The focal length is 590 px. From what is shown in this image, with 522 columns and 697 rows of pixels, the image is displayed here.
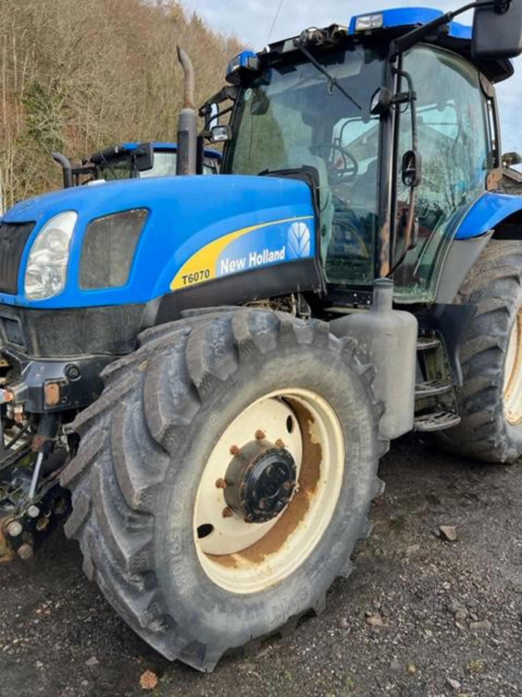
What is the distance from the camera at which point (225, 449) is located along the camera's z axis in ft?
7.03

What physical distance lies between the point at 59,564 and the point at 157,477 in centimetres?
118

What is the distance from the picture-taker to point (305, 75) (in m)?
3.12

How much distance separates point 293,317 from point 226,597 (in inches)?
39.5

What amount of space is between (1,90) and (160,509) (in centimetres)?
1584

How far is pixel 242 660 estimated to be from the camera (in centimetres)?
206

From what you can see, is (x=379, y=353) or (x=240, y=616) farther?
(x=379, y=353)

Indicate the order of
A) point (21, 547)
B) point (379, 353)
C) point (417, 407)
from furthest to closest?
point (417, 407)
point (379, 353)
point (21, 547)

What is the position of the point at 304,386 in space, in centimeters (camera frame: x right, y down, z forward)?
(16, 14, 217)

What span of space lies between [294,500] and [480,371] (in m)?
1.45

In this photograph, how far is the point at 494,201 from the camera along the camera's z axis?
3.54 m

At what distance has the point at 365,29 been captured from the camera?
9.12 feet

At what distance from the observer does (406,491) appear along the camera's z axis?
333 centimetres

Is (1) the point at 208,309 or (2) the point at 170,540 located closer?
(2) the point at 170,540

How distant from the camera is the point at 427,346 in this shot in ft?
10.4

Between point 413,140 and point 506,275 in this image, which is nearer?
point 413,140

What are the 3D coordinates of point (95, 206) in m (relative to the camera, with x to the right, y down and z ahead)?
(-0.59, -0.51, 2.12)

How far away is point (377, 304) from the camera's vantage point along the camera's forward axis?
9.04 ft

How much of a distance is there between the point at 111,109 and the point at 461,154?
1453 centimetres

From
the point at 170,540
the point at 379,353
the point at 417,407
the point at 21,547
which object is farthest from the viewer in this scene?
the point at 417,407

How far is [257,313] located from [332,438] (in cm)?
63

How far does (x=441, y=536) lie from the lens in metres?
2.86

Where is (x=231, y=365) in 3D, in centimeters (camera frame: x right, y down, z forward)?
(-9, 5, 189)
